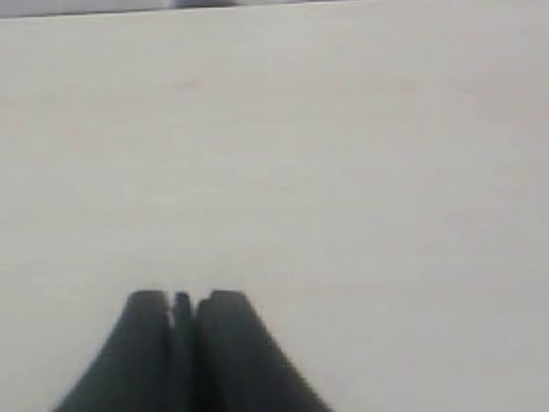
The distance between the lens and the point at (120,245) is four hundred forty-seven millimetres.
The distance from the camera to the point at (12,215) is four hundred sixty-eight millimetres.
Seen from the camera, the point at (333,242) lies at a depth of four hundred forty-five millimetres.
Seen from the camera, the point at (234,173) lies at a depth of four hundred ninety-six millimetres.
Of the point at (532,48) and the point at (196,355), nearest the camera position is the point at (196,355).
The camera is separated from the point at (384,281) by four hundred twenty-one millimetres.
